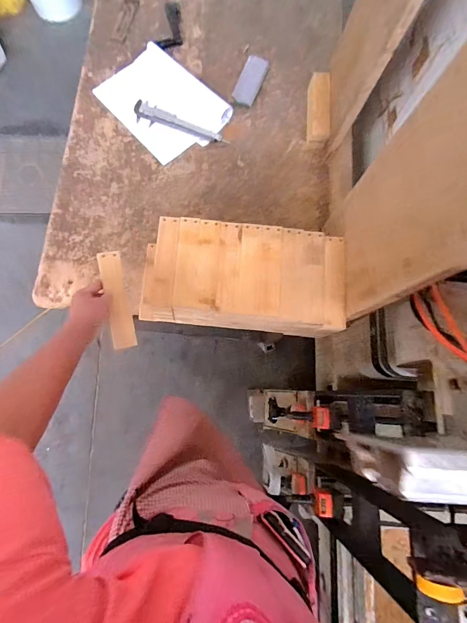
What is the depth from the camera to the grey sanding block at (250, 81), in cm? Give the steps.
Opposite edges: (260, 57), (239, 105)
Physical size parallel to the image plane ≈ 14.0 cm
Size in pixels = √((260 − 239)² + (105 − 57)²) = 52 px
Focal length ≈ 340 px
Distance = focal length × physical size ÷ size in pixels = 340 × 14.0 ÷ 52 = 91.5 cm
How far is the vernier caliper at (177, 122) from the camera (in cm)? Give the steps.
Opposite edges: (135, 103), (225, 142)
Physical size parallel to the image plane ≈ 25.8 cm
Size in pixels = √((225 − 135)² + (142 − 103)²) = 98 px
Distance = focal length × physical size ÷ size in pixels = 340 × 25.8 ÷ 98 = 89.5 cm
